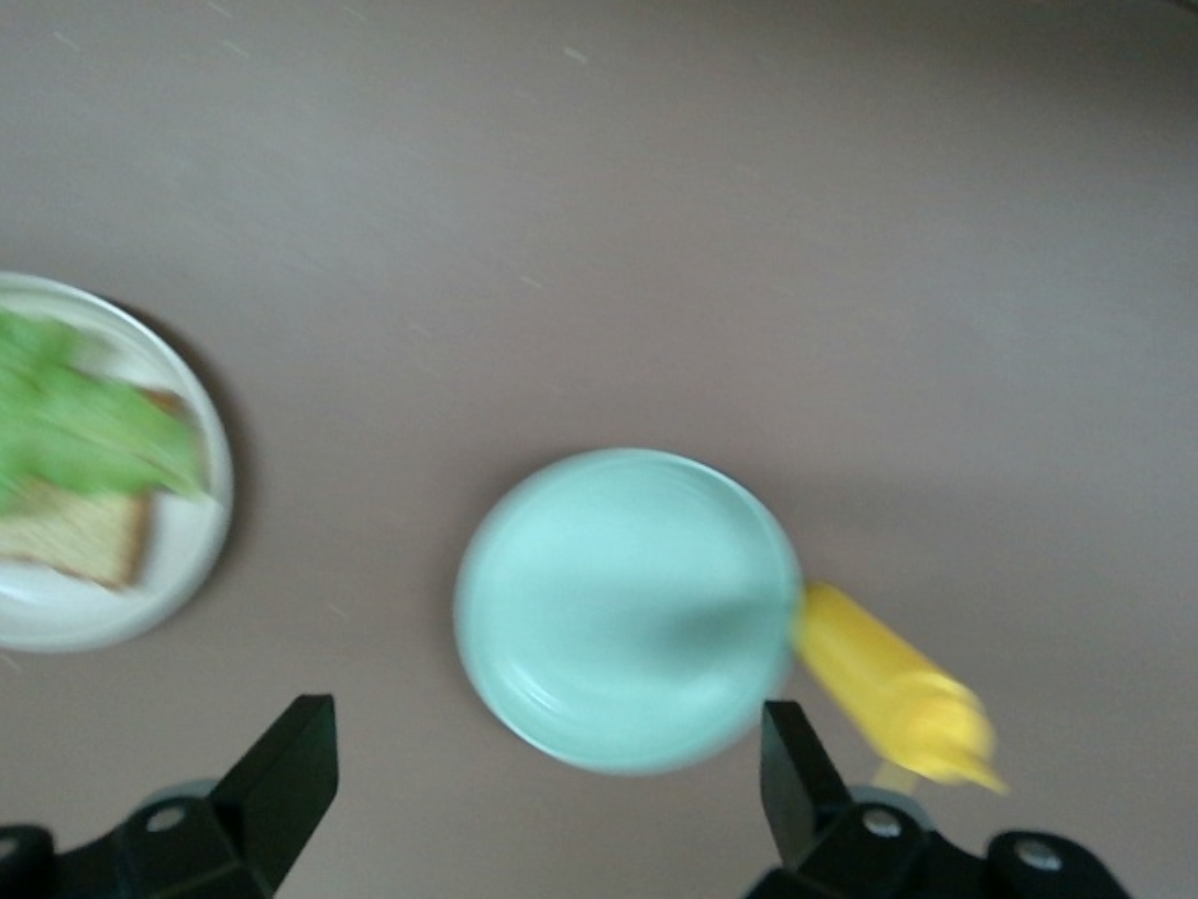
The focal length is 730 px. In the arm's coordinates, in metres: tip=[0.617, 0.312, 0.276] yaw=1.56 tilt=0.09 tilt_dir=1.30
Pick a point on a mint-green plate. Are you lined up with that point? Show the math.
Mint-green plate: pixel (626, 611)
Where the gripper would land: (540, 494)
Offset right in the picture ≈ 0.051 m
Offset up in the picture ≈ -0.078 m
Picture right, in the arm's axes = (cos(yaw), sin(yaw)) = (cos(1.56), sin(1.56)) = (0.011, 1.000)
Picture up, in the arm's axes = (-sin(yaw), cos(yaw)) = (-1.000, 0.011)
Move = offset right × picture right + offset up × picture up = 0.051 × (0.011, 1.000) + (-0.078) × (-1.000, 0.011) = (0.079, 0.050) m
New position = tip + move = (0.617, 0.312) + (0.079, 0.050) = (0.696, 0.362) m
Distance to move = √(0.079² + 0.050²) = 0.093 m
Lined up (within 0.02 m)? 0.093 ≥ 0.02, so no
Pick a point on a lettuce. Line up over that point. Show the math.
Lettuce: pixel (85, 422)
Where the gripper would land: (540, 494)
Offset right in the picture ≈ -0.238 m
Offset up in the picture ≈ 0.049 m
Picture right, in the arm's axes = (cos(yaw), sin(yaw)) = (cos(1.56), sin(1.56)) = (0.011, 1.000)
Picture up, in the arm's axes = (-sin(yaw), cos(yaw)) = (-1.000, 0.011)
Move = offset right × picture right + offset up × picture up = -0.238 × (0.011, 1.000) + 0.049 × (-1.000, 0.011) = (-0.052, -0.237) m
New position = tip + move = (0.617, 0.312) + (-0.052, -0.237) = (0.565, 0.075) m
Distance to move = √((-0.052)² + (-0.237)²) = 0.243 m
Already lined up (within 0.02 m)? 0.243 ≥ 0.02, so no
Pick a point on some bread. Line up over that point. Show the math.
Bread: pixel (75, 534)
Where the gripper would land: (540, 494)
Offset right in the picture ≈ -0.258 m
Offset up in the picture ≈ -0.014 m
Picture right, in the arm's axes = (cos(yaw), sin(yaw)) = (cos(1.56), sin(1.56)) = (0.011, 1.000)
Picture up, in the arm's axes = (-sin(yaw), cos(yaw)) = (-1.000, 0.011)
Move = offset right × picture right + offset up × picture up = -0.258 × (0.011, 1.000) + (-0.014) × (-1.000, 0.011) = (0.011, -0.258) m
New position = tip + move = (0.617, 0.312) + (0.011, -0.258) = (0.628, 0.054) m
Distance to move = √(0.011² + (-0.258)²) = 0.258 m
Already lined up (within 0.02 m)? 0.258 ≥ 0.02, so no
